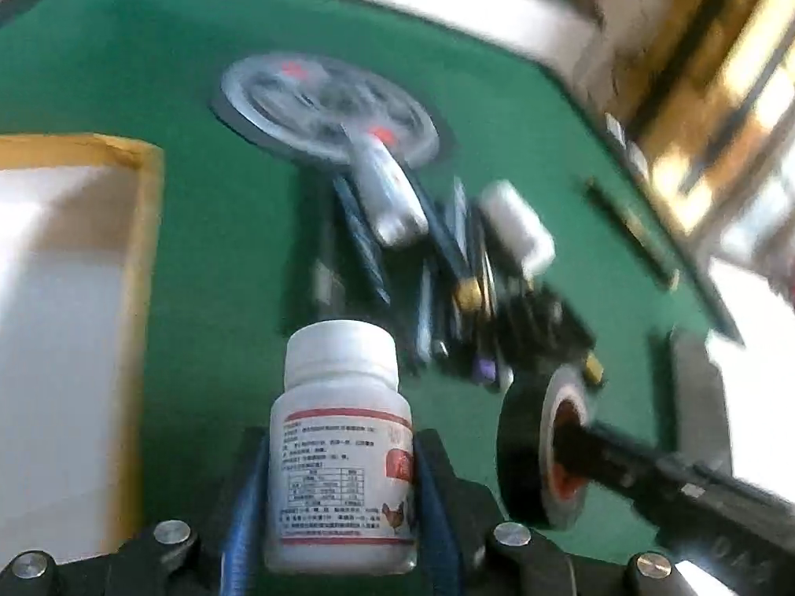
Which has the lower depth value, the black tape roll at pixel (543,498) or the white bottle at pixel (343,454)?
Depth-wise, of the black tape roll at pixel (543,498) and the white bottle at pixel (343,454), the nearer is the white bottle.
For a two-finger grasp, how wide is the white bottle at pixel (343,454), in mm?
A grasp on the white bottle at pixel (343,454) requires a jaw opening of about 32 mm.
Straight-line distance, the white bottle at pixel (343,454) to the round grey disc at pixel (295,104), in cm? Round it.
The white bottle at pixel (343,454) and the round grey disc at pixel (295,104) sit about 35 cm from each other.
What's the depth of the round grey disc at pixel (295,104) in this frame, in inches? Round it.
The round grey disc at pixel (295,104) is at a depth of 15 in.
